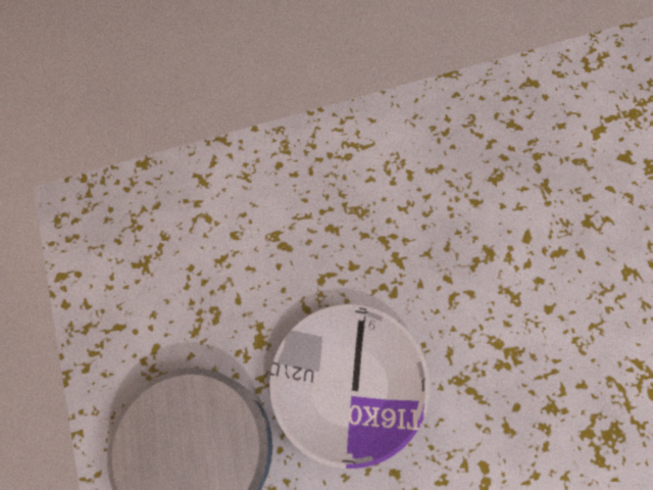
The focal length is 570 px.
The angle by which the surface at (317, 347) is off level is 43 deg.
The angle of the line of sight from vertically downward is 19 deg.
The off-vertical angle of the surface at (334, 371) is 90 deg.
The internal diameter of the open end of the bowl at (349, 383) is 8.5 centimeters.
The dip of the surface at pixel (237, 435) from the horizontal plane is 0 deg.
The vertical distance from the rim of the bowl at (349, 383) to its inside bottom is 1.9 centimeters.
